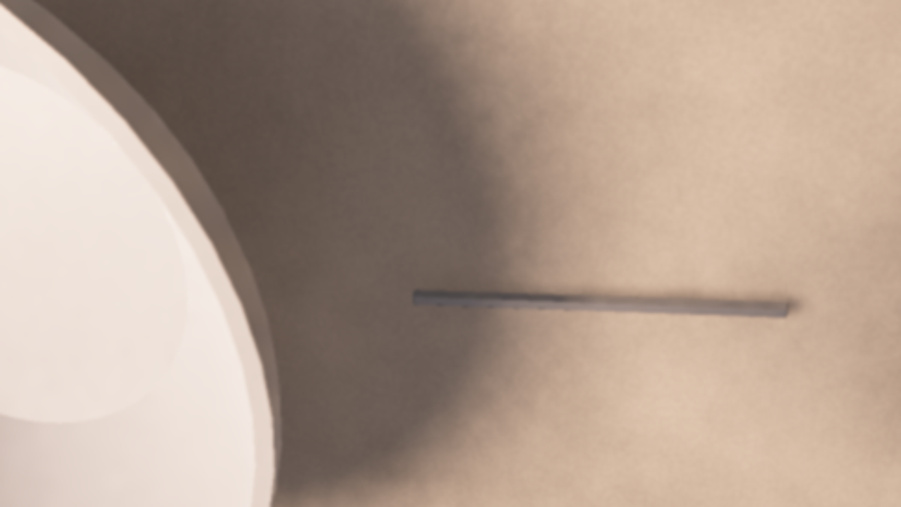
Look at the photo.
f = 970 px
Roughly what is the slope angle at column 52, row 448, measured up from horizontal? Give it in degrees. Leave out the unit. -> 40
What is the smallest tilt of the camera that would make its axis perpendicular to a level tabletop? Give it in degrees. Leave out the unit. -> 29
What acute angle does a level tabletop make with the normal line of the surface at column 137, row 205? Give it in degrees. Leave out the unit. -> 90
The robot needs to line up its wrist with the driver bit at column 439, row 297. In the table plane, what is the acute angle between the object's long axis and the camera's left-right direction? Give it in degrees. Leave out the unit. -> 5
